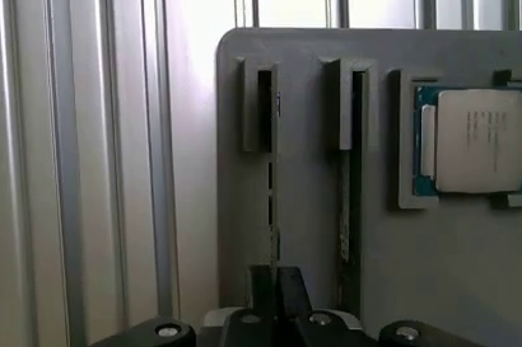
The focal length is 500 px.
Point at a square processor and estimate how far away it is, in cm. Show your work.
Position in the image: (475, 132)
Opposite edges: (474, 89), (474, 193)
Apparent span = 193 − 89 = 104 px
True span ≈ 4.2 cm
Depth = focal length × true span ÷ apparent span = 500 × 4.2 ÷ 104 = 20.2 cm
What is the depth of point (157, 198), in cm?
21.7
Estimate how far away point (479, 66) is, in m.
0.21
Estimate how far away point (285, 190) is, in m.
0.21
